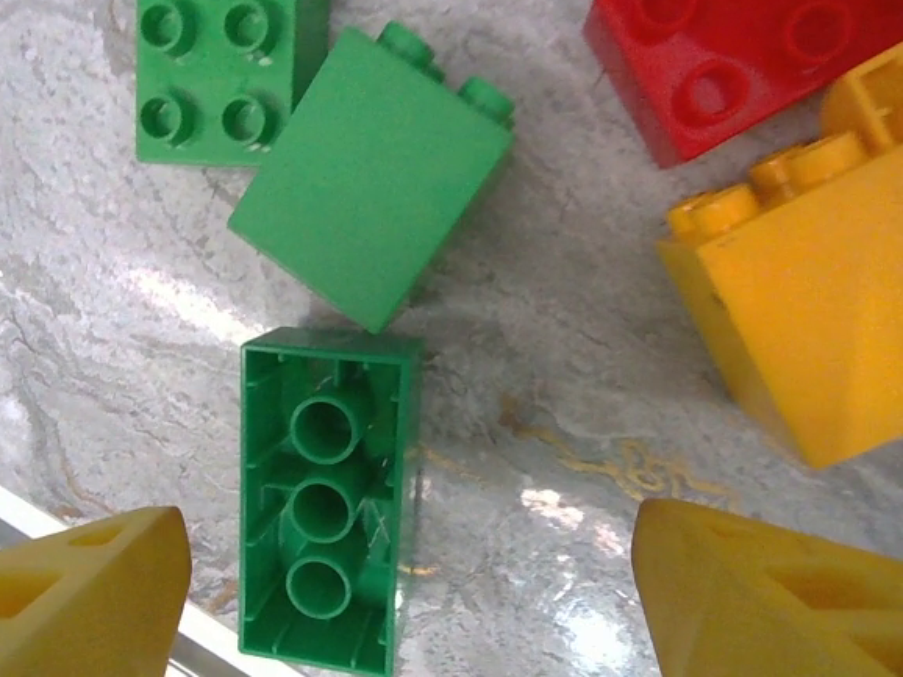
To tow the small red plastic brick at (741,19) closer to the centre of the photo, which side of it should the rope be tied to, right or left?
Left.
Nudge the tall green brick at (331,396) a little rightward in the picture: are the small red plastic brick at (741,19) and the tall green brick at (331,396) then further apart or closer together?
Closer together.
